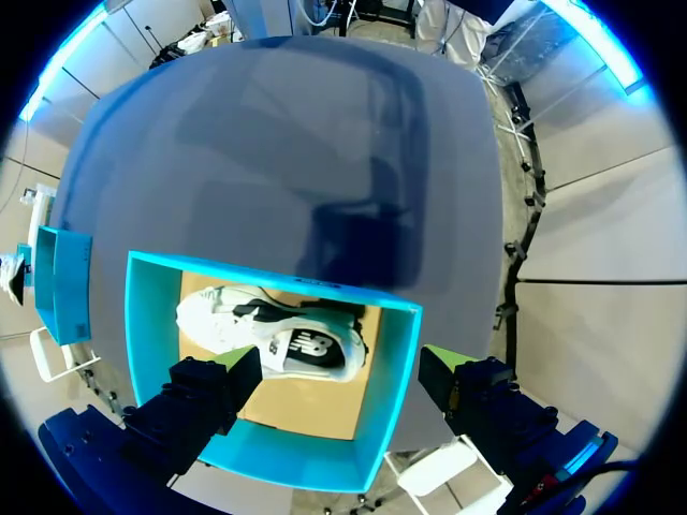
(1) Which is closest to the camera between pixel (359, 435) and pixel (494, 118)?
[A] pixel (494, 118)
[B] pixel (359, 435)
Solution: B
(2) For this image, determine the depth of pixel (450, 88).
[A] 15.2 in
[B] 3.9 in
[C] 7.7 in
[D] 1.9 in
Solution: A
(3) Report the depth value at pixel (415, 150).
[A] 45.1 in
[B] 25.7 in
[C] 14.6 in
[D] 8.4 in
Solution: C
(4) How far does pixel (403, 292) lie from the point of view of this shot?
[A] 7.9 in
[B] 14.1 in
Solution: B
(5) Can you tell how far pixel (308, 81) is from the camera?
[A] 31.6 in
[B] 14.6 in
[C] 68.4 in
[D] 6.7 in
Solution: B
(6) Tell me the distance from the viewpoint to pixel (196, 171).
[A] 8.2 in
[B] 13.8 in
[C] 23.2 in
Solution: B
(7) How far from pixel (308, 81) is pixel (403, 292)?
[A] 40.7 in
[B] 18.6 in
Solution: B
